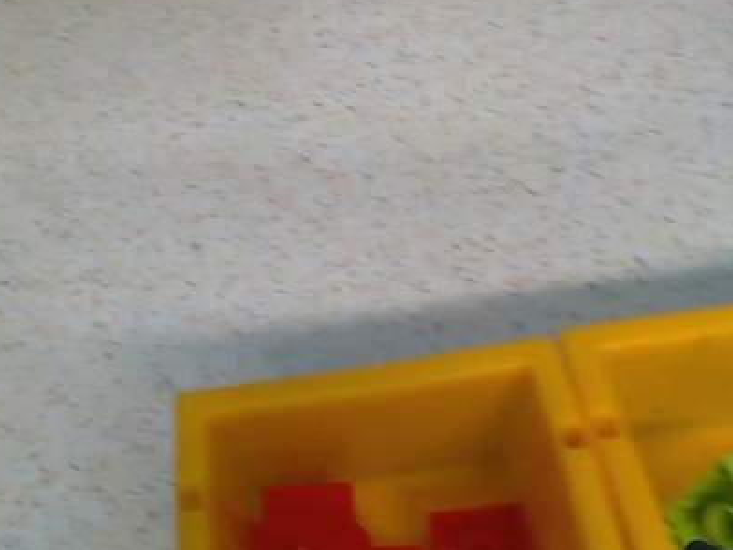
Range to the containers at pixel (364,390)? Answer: about 221mm
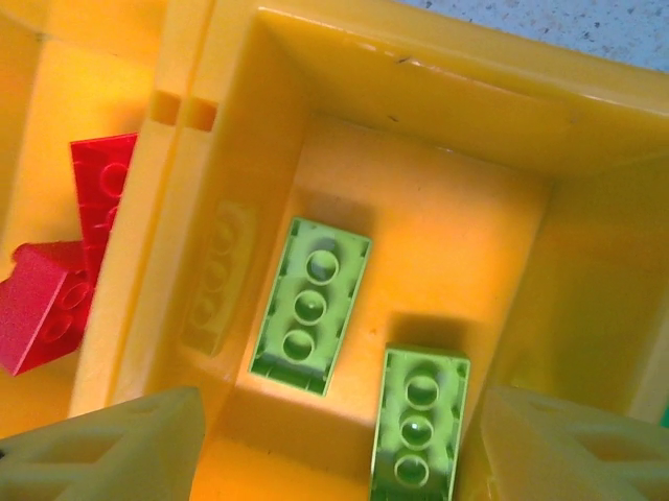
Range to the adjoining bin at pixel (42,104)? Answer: about 176mm
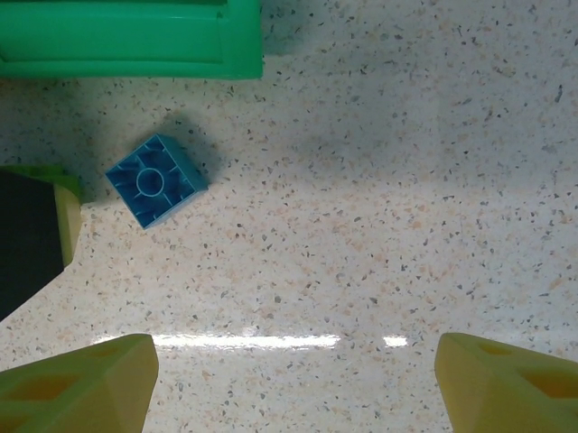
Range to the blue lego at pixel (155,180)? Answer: about 168mm
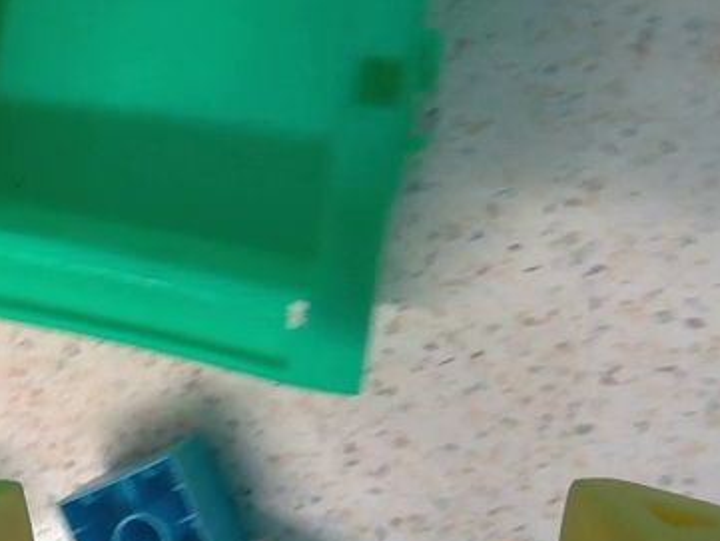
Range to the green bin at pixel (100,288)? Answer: about 154mm
